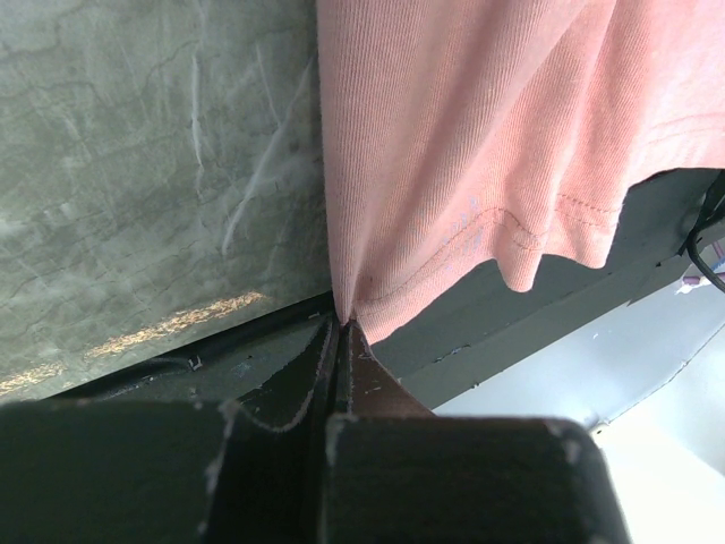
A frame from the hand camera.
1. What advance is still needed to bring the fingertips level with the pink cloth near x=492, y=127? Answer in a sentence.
In the gripper's forward direction, the gap from the tips to the pink cloth measures 2.9cm.
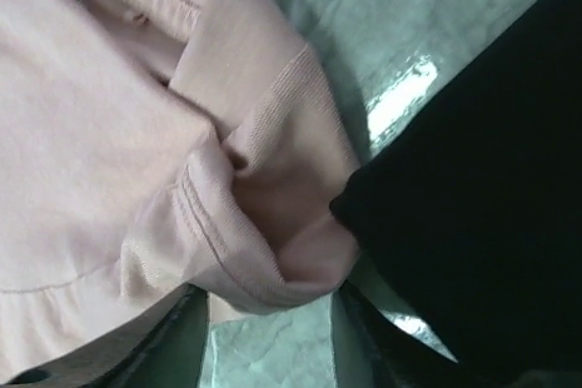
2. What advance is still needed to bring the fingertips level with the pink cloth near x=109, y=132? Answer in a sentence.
In the gripper's forward direction, the gap from the tips to the pink cloth measures 4.9cm.
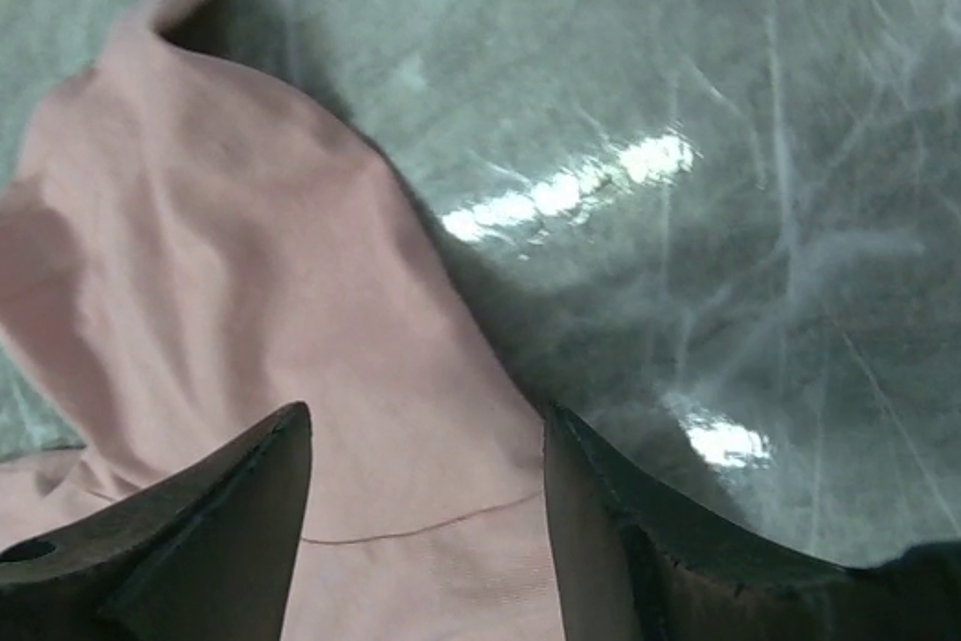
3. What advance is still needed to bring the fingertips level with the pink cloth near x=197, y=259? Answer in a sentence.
In the gripper's forward direction, the gap from the tips to the pink cloth measures 6.3cm.
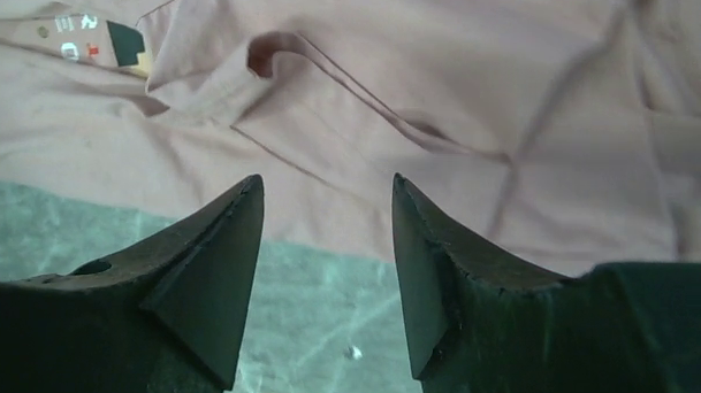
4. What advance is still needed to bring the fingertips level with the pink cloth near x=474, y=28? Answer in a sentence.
In the gripper's forward direction, the gap from the tips to the pink cloth measures 7.9cm.
